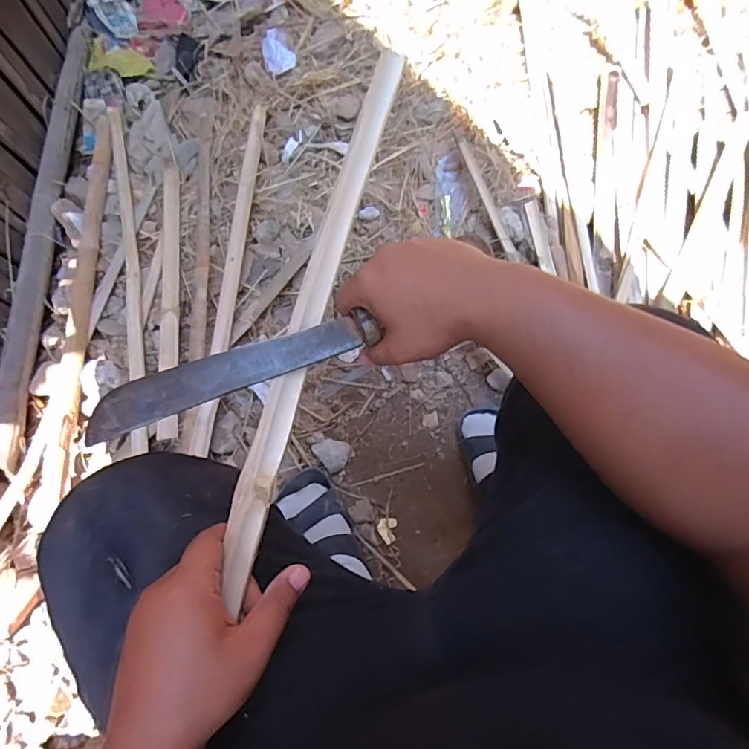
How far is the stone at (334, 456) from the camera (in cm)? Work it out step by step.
Edges: (320, 441), (343, 470)
Actual span ≈ 5.7 cm
Span in pixels = √((343 − 320)² + (470 − 441)²) = 37 px
Focal length ≈ 510 px
Depth = focal length × actual span / span in pixels = 510 × 5.7 / 37 = 78.6 cm
